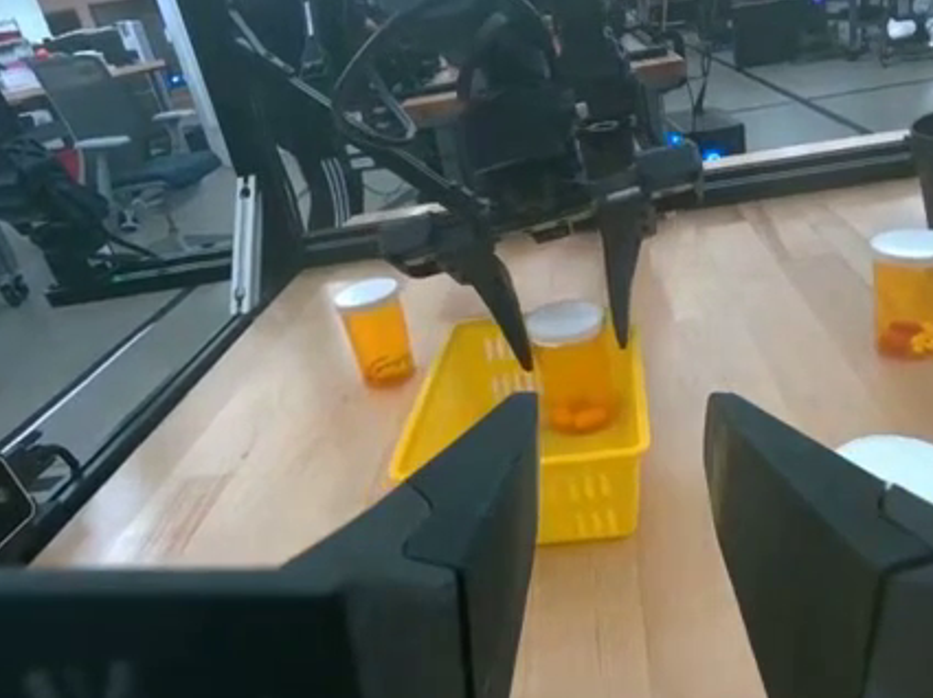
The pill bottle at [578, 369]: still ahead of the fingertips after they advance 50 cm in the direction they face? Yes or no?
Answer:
No
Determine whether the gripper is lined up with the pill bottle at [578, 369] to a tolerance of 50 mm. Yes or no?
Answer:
No
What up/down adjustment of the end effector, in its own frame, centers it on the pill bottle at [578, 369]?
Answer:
Down 10.7 cm
